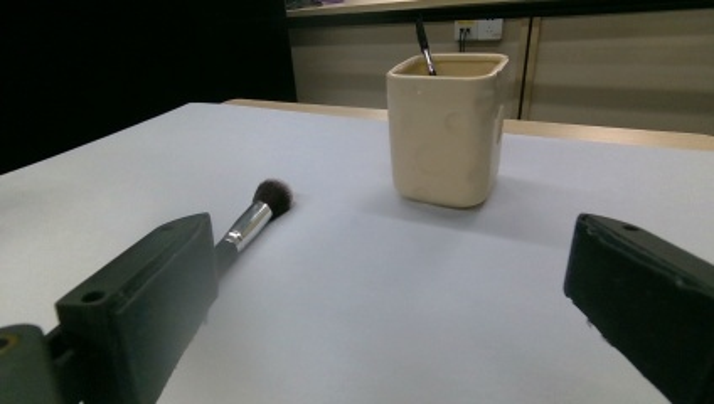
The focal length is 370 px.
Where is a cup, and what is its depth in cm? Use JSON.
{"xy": [445, 106], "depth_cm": 25.8}
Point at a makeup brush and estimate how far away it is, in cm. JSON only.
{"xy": [271, 204], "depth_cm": 31.7}
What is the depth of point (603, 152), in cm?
36.1
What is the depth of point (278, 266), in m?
0.269
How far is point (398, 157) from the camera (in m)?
0.302
